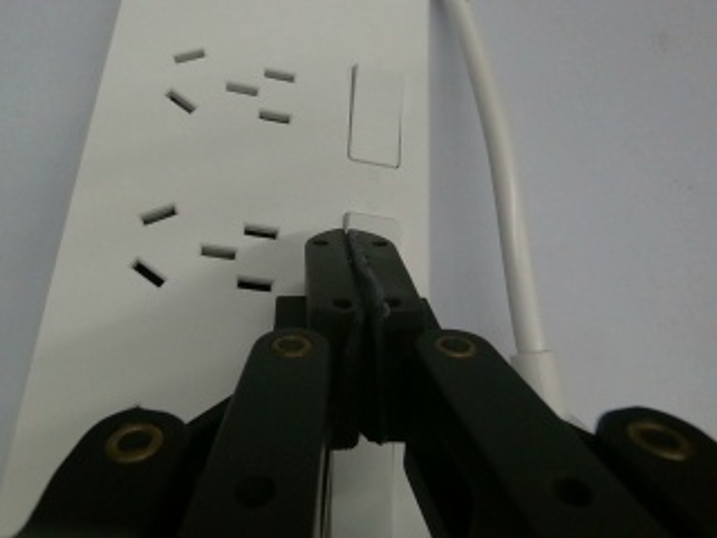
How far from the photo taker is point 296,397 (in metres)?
0.063

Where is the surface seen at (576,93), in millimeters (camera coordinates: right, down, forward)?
(81, -66, 190)

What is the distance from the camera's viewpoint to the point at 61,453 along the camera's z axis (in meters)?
0.089

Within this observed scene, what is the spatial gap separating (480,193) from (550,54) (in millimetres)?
71

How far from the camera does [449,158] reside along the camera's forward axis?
16.5 centimetres

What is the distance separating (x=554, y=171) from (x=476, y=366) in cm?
12.5

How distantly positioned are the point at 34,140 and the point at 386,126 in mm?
97

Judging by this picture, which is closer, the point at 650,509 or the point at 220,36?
the point at 650,509

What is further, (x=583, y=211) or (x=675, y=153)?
(x=675, y=153)

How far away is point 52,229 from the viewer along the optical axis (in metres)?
0.120

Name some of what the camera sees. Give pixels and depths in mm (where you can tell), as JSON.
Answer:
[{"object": "power strip", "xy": [209, 169], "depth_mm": 113}, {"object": "switch", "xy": [366, 225]}]

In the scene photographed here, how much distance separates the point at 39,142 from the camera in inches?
4.93

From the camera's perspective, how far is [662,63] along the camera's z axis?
20.8 cm

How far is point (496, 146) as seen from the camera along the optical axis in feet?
0.466

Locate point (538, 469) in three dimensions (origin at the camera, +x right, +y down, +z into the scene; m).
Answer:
(0.019, 0.022, 0.055)

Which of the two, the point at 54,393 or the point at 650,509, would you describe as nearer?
the point at 650,509

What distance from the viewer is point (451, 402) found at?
65 mm

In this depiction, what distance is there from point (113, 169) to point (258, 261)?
4.0 centimetres
